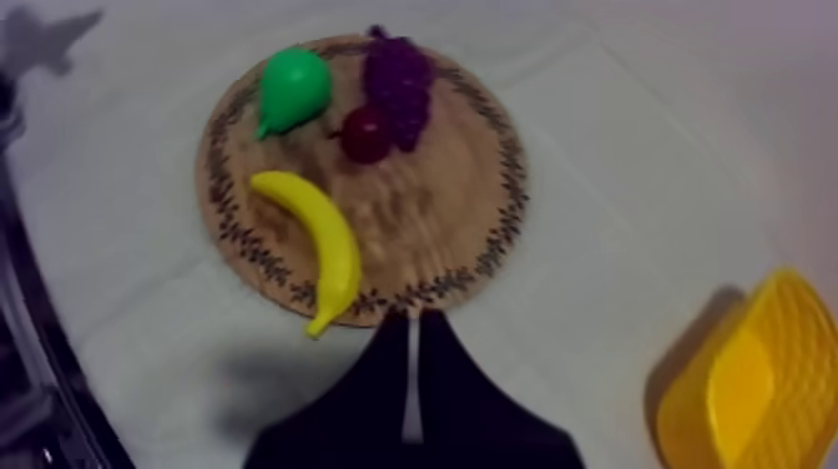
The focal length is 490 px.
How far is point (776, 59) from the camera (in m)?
0.69
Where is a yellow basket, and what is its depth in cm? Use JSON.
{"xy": [748, 403], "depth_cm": 42.5}
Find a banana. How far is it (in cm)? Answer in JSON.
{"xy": [277, 185], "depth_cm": 37.7}
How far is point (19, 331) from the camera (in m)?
0.30
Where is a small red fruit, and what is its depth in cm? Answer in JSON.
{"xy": [364, 132], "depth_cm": 40.0}
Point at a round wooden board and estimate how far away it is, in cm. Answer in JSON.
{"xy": [432, 203], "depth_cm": 42.8}
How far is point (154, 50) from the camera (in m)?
0.43
